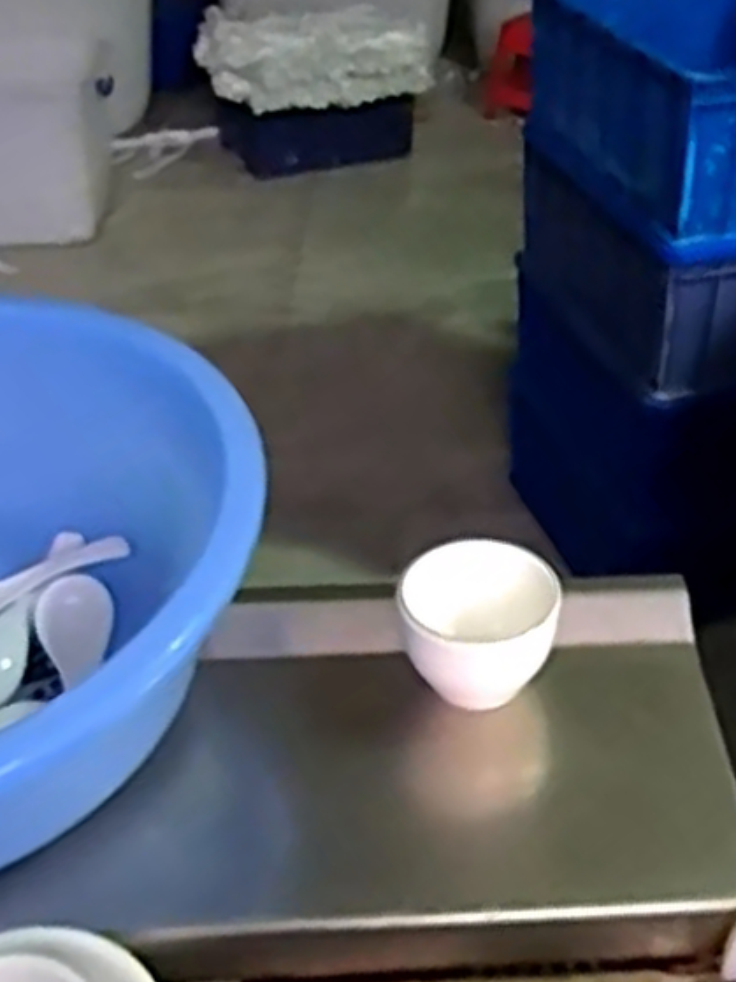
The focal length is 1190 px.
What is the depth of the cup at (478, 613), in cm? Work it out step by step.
Edges: (478, 537), (478, 711)
Physical size ≈ 8.6 cm
Size in pixels = 711 - 537 = 174 px
Depth = focal length · physical size / size in pixels = 1190 · 8.6 / 174 = 58.8 cm
